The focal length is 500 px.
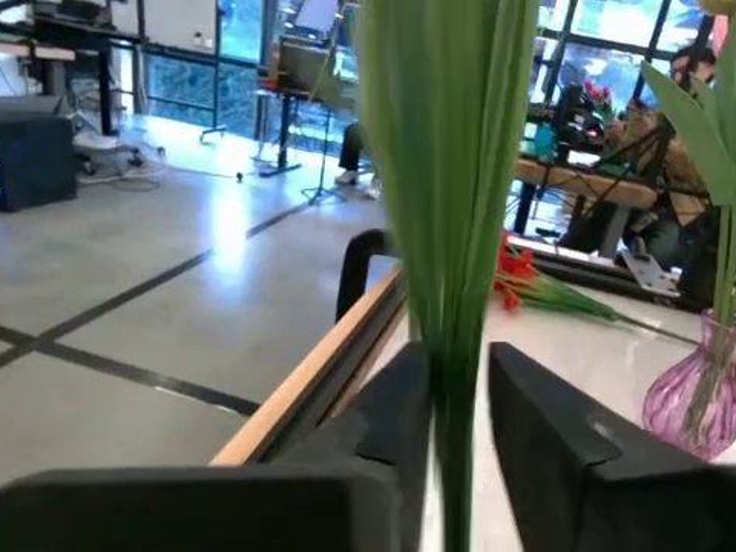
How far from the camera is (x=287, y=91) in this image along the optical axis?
4.054 metres

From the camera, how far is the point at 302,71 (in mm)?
3968

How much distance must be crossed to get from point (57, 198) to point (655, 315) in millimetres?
3335

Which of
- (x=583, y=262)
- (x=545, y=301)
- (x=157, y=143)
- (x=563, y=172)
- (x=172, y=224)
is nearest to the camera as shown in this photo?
(x=545, y=301)

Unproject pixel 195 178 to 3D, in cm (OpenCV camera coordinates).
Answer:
(-132.2, -75.2, 397.6)

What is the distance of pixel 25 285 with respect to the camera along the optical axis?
7.064ft

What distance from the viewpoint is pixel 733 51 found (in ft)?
0.810

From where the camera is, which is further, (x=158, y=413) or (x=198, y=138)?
(x=198, y=138)

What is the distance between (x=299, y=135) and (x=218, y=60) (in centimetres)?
110.9

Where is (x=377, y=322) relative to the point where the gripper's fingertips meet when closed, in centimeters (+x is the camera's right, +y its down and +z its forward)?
(-1.0, 2.2, 34.0)

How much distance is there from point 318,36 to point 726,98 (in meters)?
4.138

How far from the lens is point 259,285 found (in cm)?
245.7

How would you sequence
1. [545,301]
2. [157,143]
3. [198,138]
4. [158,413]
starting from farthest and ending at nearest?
[198,138] > [157,143] > [158,413] > [545,301]

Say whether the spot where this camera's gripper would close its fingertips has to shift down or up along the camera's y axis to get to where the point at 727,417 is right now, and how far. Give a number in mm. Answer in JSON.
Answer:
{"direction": "down", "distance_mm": 78}

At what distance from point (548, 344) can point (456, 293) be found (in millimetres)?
427

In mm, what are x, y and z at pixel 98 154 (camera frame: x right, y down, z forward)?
(-1889, -861, 3680)

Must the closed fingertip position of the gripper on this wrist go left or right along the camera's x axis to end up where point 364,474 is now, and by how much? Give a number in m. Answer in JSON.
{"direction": "left", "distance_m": 0.020}

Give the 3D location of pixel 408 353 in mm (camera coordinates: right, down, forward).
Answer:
(8, 15, 98)

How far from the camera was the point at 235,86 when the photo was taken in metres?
4.801

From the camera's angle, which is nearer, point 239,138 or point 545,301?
point 545,301

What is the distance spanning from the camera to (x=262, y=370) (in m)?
1.814

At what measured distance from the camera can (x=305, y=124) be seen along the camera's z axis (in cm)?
441.9

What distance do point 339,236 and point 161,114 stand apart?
9.415 ft

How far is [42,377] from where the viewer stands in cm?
162.6

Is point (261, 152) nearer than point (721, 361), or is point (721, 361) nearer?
point (721, 361)

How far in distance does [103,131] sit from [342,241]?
2243 mm

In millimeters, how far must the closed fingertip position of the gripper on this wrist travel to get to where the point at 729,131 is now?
266
